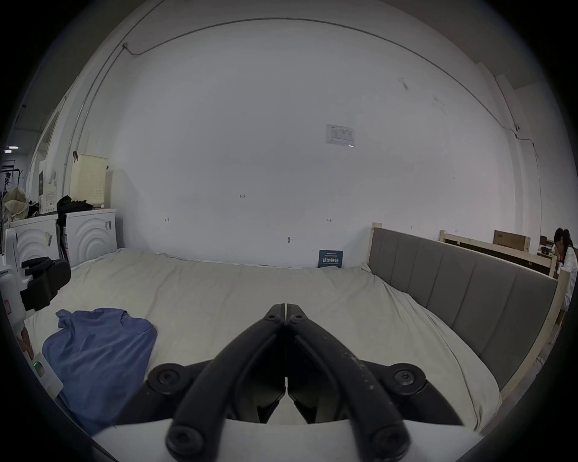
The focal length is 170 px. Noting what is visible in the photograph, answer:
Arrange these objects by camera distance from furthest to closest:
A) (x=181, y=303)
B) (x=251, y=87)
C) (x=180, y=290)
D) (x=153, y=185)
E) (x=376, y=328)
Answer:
(x=153, y=185)
(x=251, y=87)
(x=180, y=290)
(x=181, y=303)
(x=376, y=328)

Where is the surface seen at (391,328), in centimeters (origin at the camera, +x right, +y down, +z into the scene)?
(34.3, 32.6, 44.8)

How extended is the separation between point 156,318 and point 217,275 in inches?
17.88

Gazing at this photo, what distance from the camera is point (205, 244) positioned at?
1.156 m

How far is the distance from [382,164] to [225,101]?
51.66 inches

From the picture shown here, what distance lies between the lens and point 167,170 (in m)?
1.077

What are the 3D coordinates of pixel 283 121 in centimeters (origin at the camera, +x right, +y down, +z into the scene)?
(-4.1, -79.0, 106.5)

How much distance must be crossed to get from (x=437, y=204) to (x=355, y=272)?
1083 millimetres

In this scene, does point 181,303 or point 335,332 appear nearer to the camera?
point 335,332

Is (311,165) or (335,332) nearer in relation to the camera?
(335,332)

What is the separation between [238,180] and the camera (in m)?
1.112

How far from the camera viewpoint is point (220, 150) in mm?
1077

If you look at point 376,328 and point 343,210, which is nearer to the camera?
point 376,328

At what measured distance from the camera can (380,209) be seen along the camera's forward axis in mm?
1163

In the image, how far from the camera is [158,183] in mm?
1087

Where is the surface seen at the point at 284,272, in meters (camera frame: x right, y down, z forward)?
(-0.026, 0.250, 1.032)

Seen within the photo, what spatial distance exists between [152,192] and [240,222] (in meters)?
0.839

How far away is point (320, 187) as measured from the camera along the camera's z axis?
113.6 cm

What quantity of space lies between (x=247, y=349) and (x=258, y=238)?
1.121 meters

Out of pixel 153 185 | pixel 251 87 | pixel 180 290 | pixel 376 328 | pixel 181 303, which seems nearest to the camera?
pixel 376 328

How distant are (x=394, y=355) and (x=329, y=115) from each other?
1.422m

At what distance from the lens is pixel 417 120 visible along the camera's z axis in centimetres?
106.6

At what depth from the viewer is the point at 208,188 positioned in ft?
3.641
